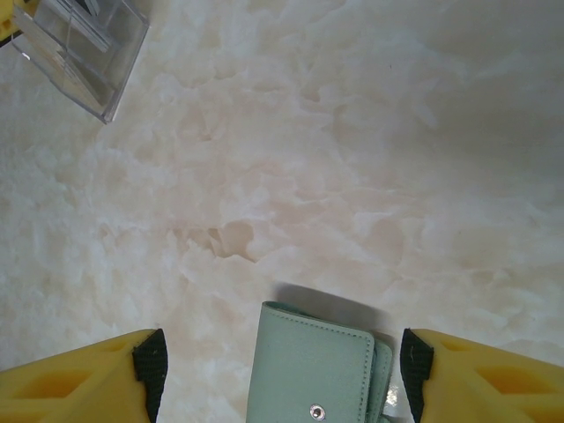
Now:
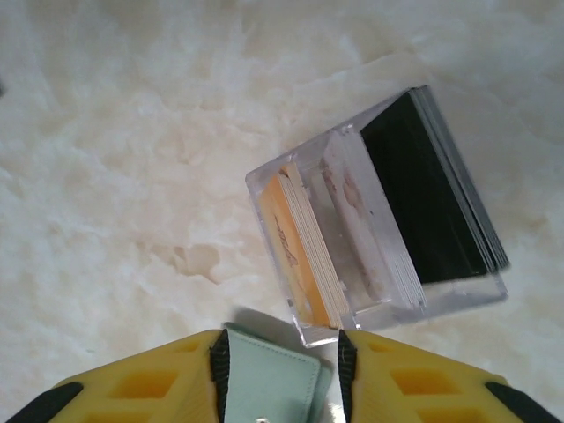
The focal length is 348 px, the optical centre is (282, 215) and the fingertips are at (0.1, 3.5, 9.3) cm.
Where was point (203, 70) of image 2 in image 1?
[213, 39]
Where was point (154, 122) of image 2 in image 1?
[175, 104]
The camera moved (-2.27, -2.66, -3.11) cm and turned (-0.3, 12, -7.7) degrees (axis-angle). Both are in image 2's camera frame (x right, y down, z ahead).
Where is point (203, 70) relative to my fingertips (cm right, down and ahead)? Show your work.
Same point in image 1: (213, 39)
Lens distortion: small
Without the rotation = (213, 39) rotated by (0.3, -12, 7.7) degrees = (159, 13)
Parallax in y = 13 - 70 = -57 px
Pixels from centre = 13 - 215 = -202 px
Depth = (focal length × move down - pixels from centre × move ahead) / parallax = (348 × (-2.66) - (-202) × (-3.11)) / (-57) = (-925.68 - 628.22) / (-57) = -1553.9 / (-57) = 27.3 cm
Right of the camera = (x - centre x) × depth / focal length = (203 - 282) × 27.3 / 348 = -6.2 cm
Down from the camera = (y - centre y) × depth / focal length = (70 - 215) × 27.3 / 348 = -11.4 cm
From the fingertips = (right, down, depth) - fingertips = (-6.2, -11.4, 27.3) - (0.1, 3.5, 9.3) = (-6.3, -14.9, 18.0) cm
Between the fingers? no
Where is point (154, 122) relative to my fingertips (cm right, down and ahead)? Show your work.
Same point in image 1: (175, 104)
Lens distortion: small
Without the rotation = (175, 104) rotated by (0.3, -12, 7.7) degrees = (107, 72)
Parallax in y = 72 - 122 = -50 px
Pixels from centre = 72 - 215 = -143 px
Depth = (focal length × move down - pixels from centre × move ahead) / parallax = (348 × (-2.66) - (-143) × (-3.11)) / (-50) = (-925.68 - 444.73) / (-50) = -1370.41 / (-50) = 27.4 cm
Right of the camera = (x - centre x) × depth / focal length = (154 - 282) × 27.4 / 348 = -10.1 cm
Down from the camera = (y - centre y) × depth / focal length = (122 - 215) × 27.4 / 348 = -7.3 cm
From the fingertips = (right, down, depth) - fingertips = (-10.1, -7.3, 27.4) - (0.1, 3.5, 9.3) = (-10.2, -10.8, 18.1) cm
Between the fingers? no
